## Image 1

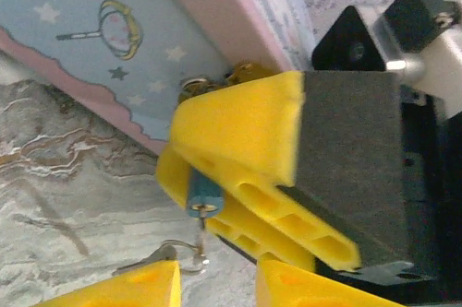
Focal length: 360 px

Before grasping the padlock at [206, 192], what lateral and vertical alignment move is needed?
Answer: left: 0.1 inches; up: 0.4 inches
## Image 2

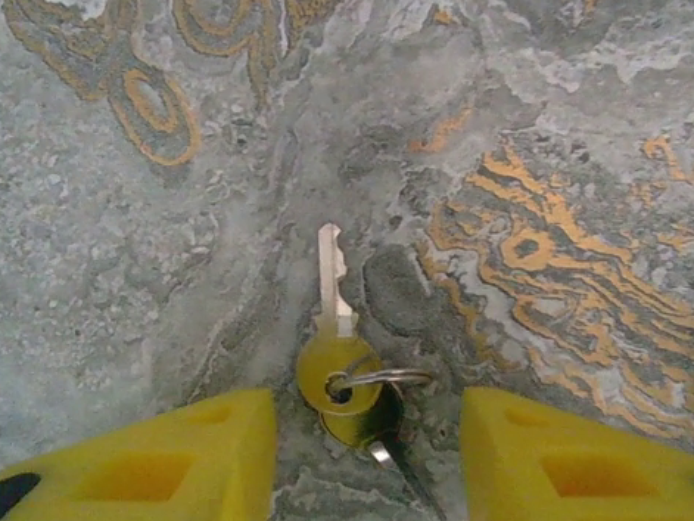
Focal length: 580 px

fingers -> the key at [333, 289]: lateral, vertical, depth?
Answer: left: 0.2 inches; up: 0.7 inches; forward: 0.4 inches
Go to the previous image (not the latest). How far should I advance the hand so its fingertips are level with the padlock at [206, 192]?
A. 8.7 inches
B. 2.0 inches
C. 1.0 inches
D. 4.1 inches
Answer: C. 1.0 inches
